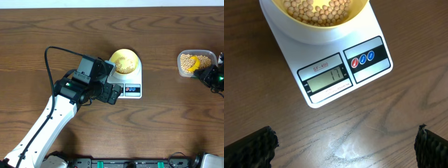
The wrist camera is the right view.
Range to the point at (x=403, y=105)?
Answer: 26.4 cm
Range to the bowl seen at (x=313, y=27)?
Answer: 15.5 cm
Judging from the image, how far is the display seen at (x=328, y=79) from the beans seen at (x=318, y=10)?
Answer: 9.3 cm
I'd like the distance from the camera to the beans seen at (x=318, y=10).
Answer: 19.4 cm
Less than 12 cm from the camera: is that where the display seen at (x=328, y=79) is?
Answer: no
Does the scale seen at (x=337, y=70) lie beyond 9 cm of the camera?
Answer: yes
